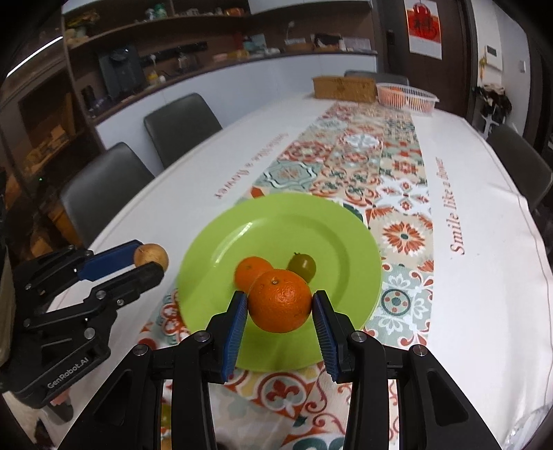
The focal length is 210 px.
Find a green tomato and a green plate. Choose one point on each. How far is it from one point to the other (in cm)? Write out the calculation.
Green tomato: pixel (302, 264), depth ≈ 19.9 cm
Green plate: pixel (271, 227), depth ≈ 26.8 cm
Offset in the image plane ≈ 5.0 cm
Depth offset = 26.8 - 19.9 = 6.9 cm
Total distance = sqrt(offset in the image plane^2 + depth offset^2) = sqrt(5.0^2 + 6.9^2) = 8.5 cm
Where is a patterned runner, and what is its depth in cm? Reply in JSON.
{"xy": [359, 156], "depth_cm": 37.1}
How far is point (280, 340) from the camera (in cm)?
16.7
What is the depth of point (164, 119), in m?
0.778
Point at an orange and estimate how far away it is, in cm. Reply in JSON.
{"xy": [279, 297], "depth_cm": 11.4}
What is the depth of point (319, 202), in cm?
26.7
